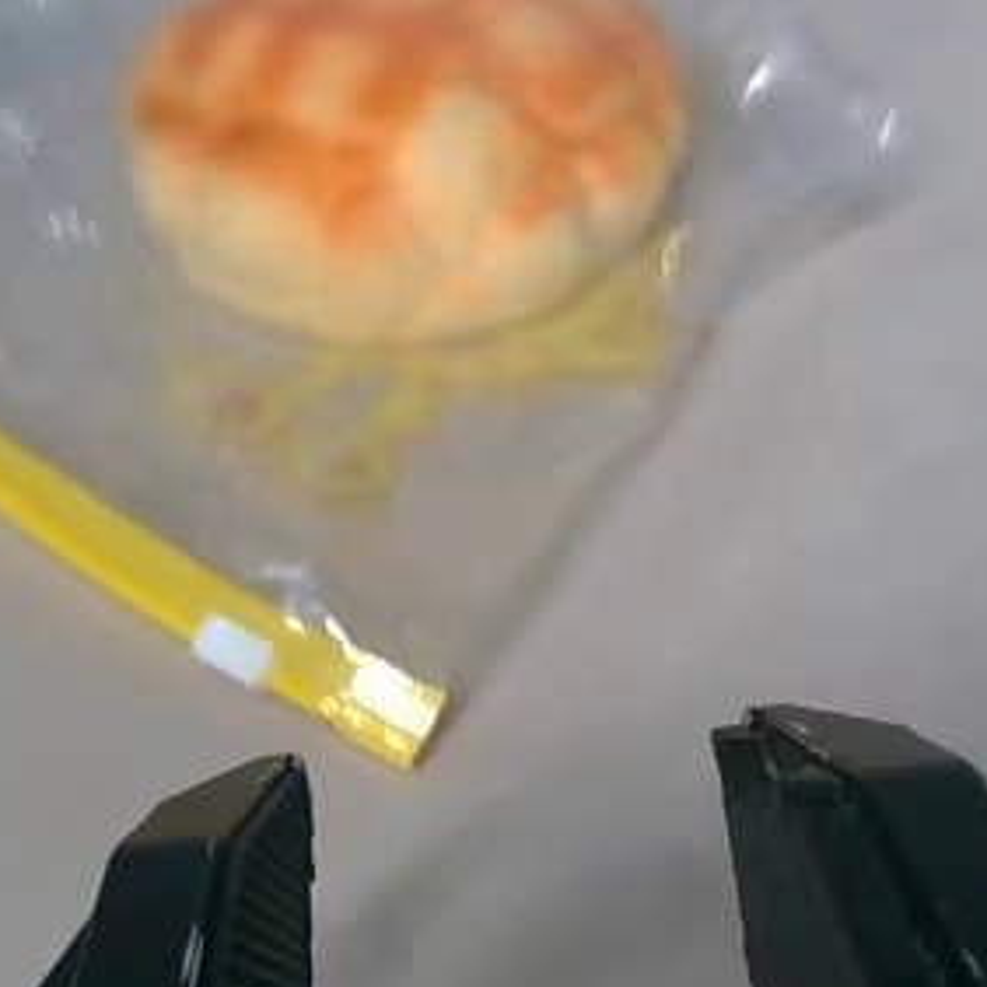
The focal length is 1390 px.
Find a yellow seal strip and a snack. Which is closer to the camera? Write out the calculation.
Yellow seal strip: pixel (362, 694), depth: about 18.3 cm
Snack: pixel (407, 124), depth: about 22.4 cm
Comparison: 18.3 < 22.4
Answer: yellow seal strip
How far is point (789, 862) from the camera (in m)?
0.077
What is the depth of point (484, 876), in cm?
16.3
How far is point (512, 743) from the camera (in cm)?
17.8
